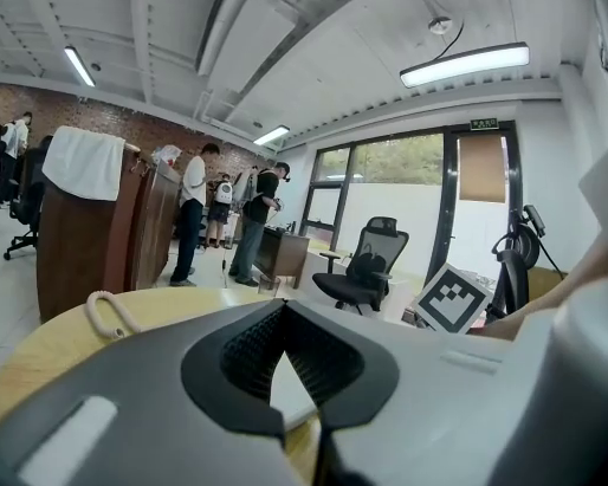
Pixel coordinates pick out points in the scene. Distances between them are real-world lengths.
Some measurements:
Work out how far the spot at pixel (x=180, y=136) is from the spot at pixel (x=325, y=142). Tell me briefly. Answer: They're about 312 cm apart.
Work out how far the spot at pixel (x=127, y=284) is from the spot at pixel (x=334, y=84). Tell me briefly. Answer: They're about 300 cm apart.
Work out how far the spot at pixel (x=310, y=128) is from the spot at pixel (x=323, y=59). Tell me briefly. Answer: They're about 175 cm apart.
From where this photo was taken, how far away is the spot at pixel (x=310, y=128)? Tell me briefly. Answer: Maybe 319 cm.
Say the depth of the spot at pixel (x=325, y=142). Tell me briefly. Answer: It's 323 cm away.
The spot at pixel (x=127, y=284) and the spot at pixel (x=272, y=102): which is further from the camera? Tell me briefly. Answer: It's the spot at pixel (x=272, y=102).
